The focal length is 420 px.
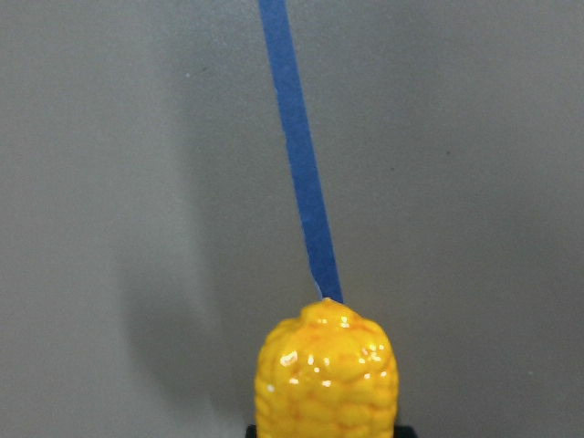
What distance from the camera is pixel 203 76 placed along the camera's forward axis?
166mm

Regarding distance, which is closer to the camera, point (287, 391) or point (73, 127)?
point (287, 391)

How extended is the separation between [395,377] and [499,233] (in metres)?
0.067

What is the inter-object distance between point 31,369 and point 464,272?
0.566 ft

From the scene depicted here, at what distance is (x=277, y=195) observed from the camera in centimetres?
16.3

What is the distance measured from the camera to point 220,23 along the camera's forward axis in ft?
0.544

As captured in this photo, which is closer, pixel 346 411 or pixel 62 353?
pixel 346 411

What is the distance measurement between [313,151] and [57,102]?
10.5cm

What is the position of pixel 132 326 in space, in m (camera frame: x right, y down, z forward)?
(-0.062, 0.042, 0.165)

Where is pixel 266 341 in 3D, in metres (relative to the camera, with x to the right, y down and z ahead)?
(-0.008, 0.041, 0.140)

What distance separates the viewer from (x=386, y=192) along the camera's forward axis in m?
0.160

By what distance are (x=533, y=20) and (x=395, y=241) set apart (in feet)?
0.321

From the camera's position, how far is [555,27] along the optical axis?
0.518 ft

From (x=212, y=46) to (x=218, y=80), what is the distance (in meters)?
0.014

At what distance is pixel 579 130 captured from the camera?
156 millimetres

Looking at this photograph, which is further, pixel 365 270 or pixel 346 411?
pixel 365 270

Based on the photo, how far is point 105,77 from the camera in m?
0.168

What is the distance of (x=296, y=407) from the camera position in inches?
4.92

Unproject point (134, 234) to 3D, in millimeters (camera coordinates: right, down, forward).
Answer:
(-61, 6, 166)

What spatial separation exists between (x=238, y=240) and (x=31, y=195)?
85 mm

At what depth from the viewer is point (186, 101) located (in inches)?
6.53
